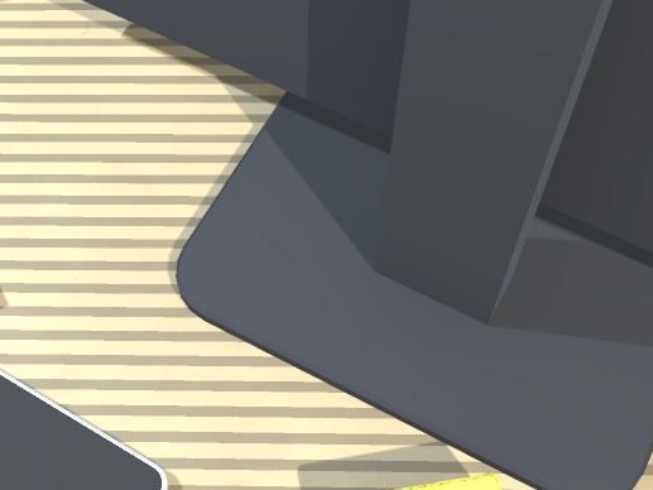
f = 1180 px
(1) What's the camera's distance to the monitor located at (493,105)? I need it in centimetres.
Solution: Its depth is about 39.1 centimeters.
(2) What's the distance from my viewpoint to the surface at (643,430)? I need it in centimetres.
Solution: I'd estimate 50.0 centimeters.
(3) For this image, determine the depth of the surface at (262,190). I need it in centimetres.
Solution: Roughly 55.0 centimeters from the viewpoint.
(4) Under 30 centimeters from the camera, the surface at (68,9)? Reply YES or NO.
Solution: NO
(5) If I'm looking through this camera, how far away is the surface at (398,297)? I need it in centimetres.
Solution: That's 52.6 centimeters.
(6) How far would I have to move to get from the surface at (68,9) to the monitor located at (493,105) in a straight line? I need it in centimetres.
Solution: Approximately 30.0 centimeters.
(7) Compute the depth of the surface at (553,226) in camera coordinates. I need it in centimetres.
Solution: Depth: 54.5 centimeters.
